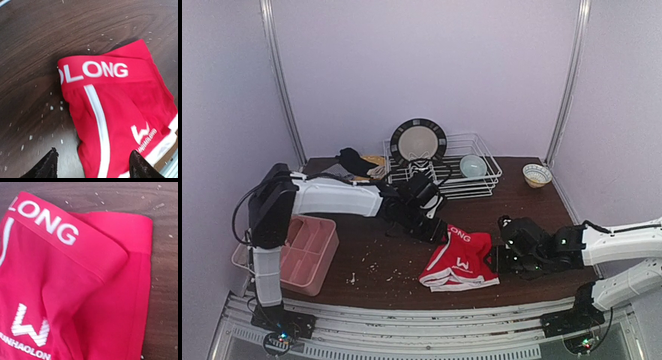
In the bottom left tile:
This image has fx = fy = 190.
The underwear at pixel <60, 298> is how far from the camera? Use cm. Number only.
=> 15.6
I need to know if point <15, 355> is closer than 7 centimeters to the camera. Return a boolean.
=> False
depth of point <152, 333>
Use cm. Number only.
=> 15.1
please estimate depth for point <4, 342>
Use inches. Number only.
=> 6.3
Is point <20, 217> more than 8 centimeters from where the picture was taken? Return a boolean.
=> True
